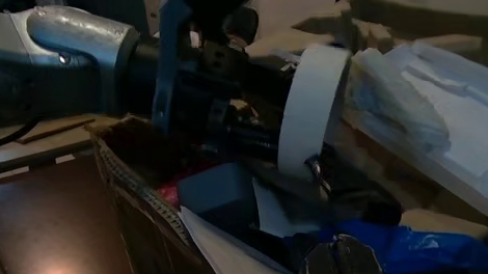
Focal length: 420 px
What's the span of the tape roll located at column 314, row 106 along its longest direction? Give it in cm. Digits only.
7.4
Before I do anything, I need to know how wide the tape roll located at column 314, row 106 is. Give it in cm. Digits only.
3.1
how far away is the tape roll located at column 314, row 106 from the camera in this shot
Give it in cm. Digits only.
22.1
